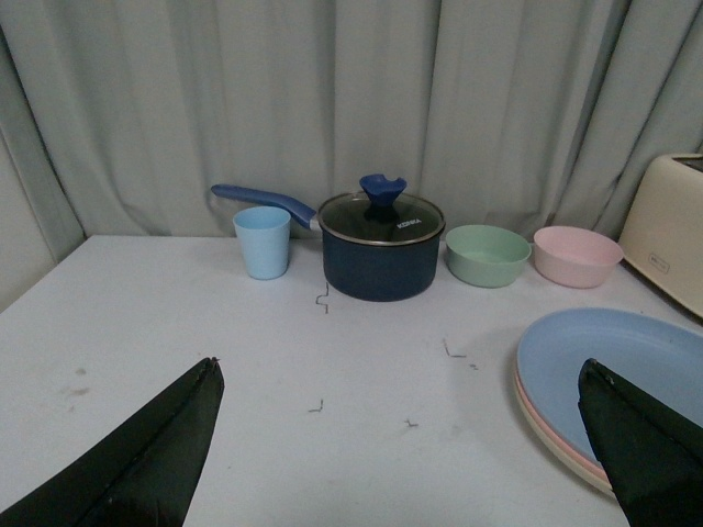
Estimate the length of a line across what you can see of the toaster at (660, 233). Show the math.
Physical span: about 18.2 cm
Edge pixels: (660, 156), (660, 288)
Span in pixels = 288 - 156 = 132 px
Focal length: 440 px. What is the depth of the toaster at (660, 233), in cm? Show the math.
Distance from the camera = focal length * physical span / span in pixels = 440 * 18.2 / 132 = 60.7 cm
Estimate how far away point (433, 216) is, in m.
0.577
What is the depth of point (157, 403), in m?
0.081
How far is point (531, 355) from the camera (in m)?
0.453
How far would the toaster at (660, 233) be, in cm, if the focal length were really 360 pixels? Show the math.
Distance from the camera = focal length * physical span / span in pixels = 360 * 18.2 / 132 = 49.6 cm
